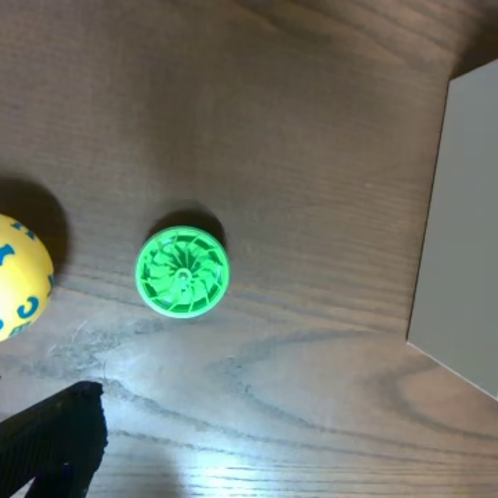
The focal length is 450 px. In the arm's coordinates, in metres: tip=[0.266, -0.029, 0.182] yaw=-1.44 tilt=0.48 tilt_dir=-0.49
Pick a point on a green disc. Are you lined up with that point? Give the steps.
Green disc: at (180, 271)
Spot straight below the gripper: (224, 287)
Offset right in the picture ~ -0.024 m
Offset up in the picture ~ 0.010 m
Picture right, in the arm's axes = (cos(yaw), sin(yaw)) = (cos(-1.44), sin(-1.44)) = (0.130, -0.991)
Picture up, in the arm's axes = (-sin(yaw), cos(yaw)) = (0.991, 0.130)
Move = offset right * picture right + offset up * picture up = -0.024 * (0.130, -0.991) + 0.010 * (0.991, 0.130) = (0.007, 0.025) m
Target = tip + move = (0.266, -0.029) + (0.007, 0.025) = (0.273, -0.004) m
Length of the move = sqrt(0.007**2 + 0.025**2) = 0.026 m
Lined up (within 0.02 m)? 0.026 >= 0.02, so no
